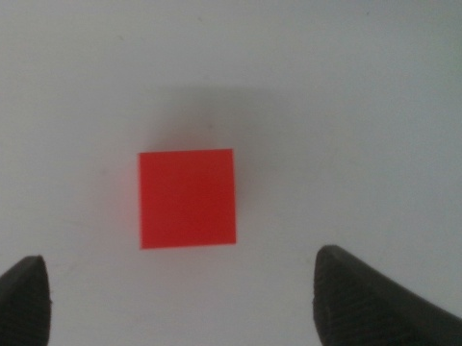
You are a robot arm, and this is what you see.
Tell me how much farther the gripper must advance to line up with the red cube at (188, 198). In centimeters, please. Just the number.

10.7

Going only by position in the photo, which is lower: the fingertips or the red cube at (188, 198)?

the fingertips

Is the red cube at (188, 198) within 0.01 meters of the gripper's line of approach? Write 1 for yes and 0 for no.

0

